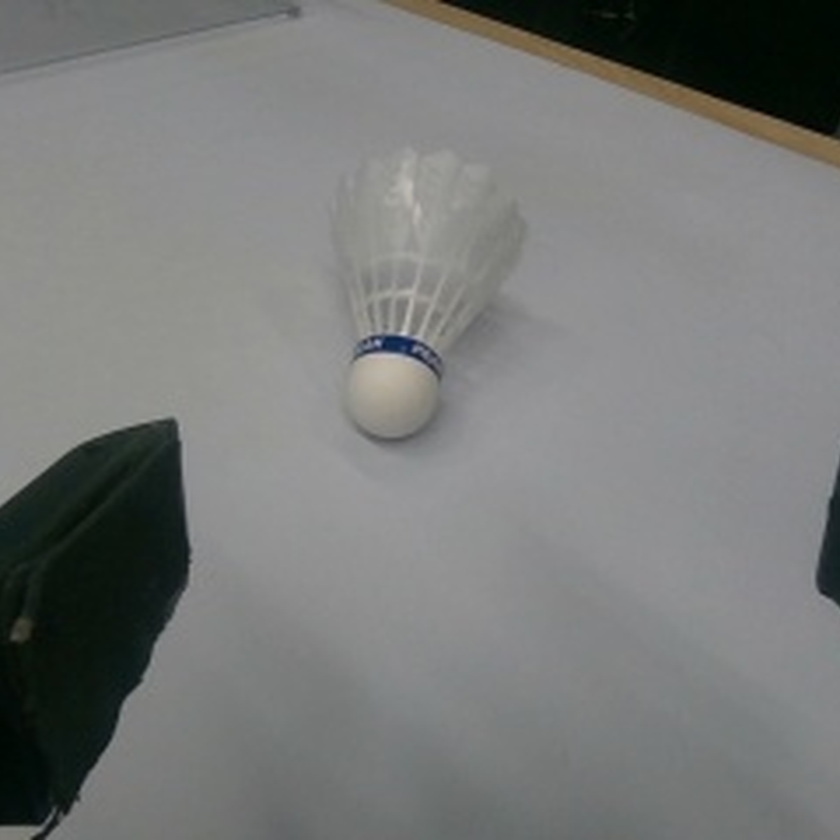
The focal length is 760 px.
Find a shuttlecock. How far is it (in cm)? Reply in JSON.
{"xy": [428, 229], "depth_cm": 21.9}
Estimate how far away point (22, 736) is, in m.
0.061
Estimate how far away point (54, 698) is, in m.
0.063
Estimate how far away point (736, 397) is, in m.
0.248
